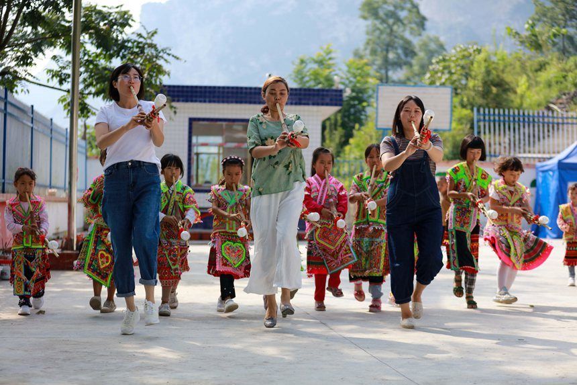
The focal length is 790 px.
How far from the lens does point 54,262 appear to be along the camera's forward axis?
34.0ft

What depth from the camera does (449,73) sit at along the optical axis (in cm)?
4291

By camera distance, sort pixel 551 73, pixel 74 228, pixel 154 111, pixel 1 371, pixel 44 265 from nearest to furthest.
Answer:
pixel 1 371, pixel 154 111, pixel 44 265, pixel 74 228, pixel 551 73

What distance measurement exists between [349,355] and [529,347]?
116cm

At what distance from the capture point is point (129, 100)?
550cm

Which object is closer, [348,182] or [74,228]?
[74,228]

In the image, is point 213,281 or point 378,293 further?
point 213,281

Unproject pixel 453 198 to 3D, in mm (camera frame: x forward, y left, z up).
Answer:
(7055, -1477, -54)

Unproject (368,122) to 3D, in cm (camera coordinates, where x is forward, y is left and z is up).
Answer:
(4122, -418, 364)

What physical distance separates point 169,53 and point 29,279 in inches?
321

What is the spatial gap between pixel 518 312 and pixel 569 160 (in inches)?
564

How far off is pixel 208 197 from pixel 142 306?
1.09m

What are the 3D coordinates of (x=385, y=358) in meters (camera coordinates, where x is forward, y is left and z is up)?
(4.45, -0.55, -0.93)

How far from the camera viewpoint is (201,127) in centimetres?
2067

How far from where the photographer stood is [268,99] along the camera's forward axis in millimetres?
5887

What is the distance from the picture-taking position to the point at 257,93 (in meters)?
20.2

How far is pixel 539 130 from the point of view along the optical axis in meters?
24.4

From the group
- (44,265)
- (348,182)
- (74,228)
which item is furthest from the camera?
(348,182)

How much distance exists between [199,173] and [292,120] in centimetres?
1512

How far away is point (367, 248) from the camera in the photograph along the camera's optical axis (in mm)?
6953

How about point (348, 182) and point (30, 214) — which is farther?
point (348, 182)

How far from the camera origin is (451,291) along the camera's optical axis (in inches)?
327

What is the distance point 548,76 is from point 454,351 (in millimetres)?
39622
